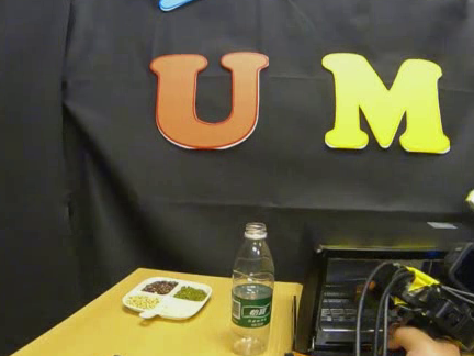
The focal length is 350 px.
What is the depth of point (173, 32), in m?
0.860
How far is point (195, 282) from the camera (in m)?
0.778
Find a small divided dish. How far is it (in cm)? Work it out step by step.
Pixel: (155, 300)
Edges: (124, 296), (208, 299)
Size in the image = sqrt((208 - 124)**2 + (299 - 296)**2) = 84 px
True size ~ 16.6 cm
Depth = focal length * true size / size in the image = 350 * 16.6 / 84 = 69.2 cm
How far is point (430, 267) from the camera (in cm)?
38.9
